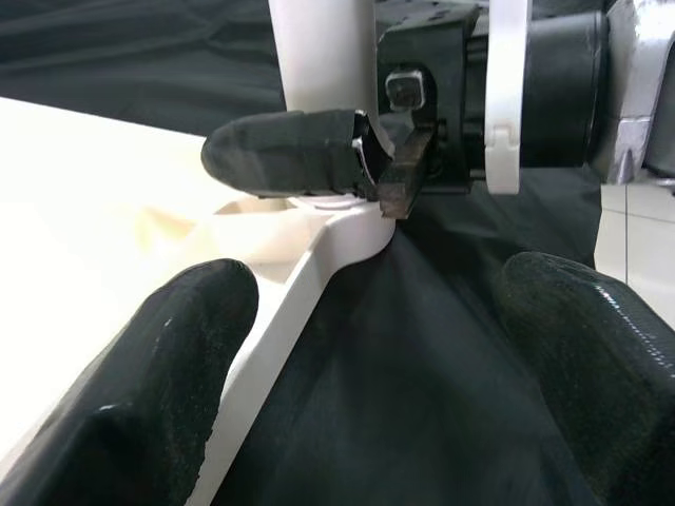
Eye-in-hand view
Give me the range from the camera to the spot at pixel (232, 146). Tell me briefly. That's 140 mm.
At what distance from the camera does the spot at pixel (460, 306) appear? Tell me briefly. Estimated at 170 mm.
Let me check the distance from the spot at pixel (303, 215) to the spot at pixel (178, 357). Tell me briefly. I'd say 111 mm.
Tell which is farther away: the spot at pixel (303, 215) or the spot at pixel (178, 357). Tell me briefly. The spot at pixel (303, 215) is further away.
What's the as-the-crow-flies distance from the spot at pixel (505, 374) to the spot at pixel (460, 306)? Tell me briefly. Approximately 32 mm.
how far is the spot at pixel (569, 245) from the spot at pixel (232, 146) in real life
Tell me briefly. They're about 148 mm apart.
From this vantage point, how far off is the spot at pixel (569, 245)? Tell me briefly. Maybe 190 mm.
